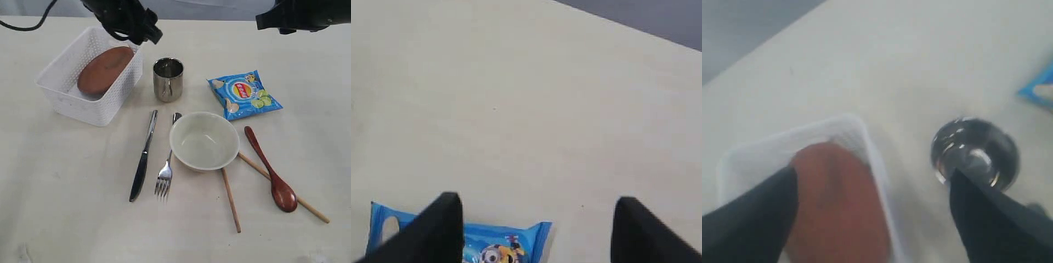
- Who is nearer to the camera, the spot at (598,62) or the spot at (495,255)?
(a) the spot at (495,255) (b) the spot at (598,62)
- a
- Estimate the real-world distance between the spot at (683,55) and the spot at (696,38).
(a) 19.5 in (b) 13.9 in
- b
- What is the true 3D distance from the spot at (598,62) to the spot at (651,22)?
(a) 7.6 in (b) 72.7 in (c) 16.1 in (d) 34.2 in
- c
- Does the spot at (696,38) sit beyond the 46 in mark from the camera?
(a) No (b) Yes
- a
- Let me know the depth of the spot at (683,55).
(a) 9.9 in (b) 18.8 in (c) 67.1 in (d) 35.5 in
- b
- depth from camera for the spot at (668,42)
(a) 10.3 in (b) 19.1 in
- b
